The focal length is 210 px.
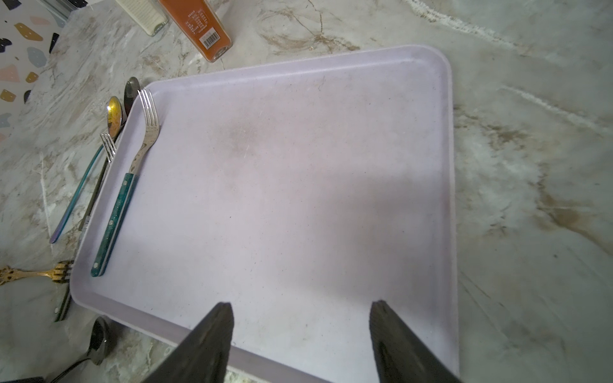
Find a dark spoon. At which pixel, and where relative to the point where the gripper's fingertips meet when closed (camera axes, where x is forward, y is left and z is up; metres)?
[131,89], offset (0.210, 0.244, 0.184)

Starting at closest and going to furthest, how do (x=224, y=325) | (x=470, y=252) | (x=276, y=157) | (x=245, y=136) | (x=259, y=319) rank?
(x=224, y=325) < (x=470, y=252) < (x=259, y=319) < (x=276, y=157) < (x=245, y=136)

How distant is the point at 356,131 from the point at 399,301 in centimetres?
13.2

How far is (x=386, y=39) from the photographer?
216 millimetres

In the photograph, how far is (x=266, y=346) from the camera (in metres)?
0.171

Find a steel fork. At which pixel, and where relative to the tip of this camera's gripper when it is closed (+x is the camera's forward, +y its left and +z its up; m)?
(108, 146), offset (0.213, 0.279, 0.109)

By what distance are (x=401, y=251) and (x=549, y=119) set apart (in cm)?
13.8

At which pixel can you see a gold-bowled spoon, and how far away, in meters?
[114,113], 0.306 meters

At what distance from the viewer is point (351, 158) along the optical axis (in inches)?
7.52

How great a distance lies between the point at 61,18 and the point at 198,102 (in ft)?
1.950

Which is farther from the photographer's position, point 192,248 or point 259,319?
point 192,248

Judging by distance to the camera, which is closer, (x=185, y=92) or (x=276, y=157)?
(x=276, y=157)

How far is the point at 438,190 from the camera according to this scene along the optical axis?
16.2cm

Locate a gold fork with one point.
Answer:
[32,273]

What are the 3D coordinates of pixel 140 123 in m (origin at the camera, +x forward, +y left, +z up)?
(0.300, 0.227, 0.088)

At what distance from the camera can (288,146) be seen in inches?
8.45

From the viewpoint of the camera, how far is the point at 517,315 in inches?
5.19

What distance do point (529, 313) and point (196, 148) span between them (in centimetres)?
31.3

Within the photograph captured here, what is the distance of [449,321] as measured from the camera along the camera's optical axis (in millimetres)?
136

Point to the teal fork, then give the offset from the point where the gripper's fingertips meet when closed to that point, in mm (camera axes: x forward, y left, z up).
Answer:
(130, 184), offset (168, 211, 57)

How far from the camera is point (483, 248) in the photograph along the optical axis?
14.6 centimetres

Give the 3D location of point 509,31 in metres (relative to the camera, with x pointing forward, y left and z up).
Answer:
(0.180, -0.174, 0.125)
